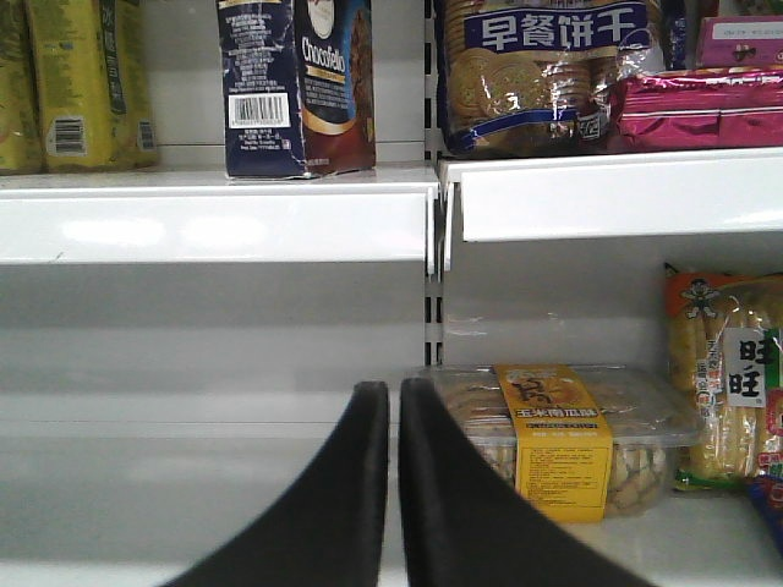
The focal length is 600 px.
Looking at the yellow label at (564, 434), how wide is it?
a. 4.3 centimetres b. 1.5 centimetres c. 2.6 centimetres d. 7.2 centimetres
d. 7.2 centimetres
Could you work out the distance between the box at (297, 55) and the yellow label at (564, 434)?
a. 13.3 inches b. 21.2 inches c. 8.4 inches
a. 13.3 inches
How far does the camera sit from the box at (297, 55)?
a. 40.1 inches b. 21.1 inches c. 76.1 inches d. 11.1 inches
d. 11.1 inches
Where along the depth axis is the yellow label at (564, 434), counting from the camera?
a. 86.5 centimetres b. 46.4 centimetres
b. 46.4 centimetres
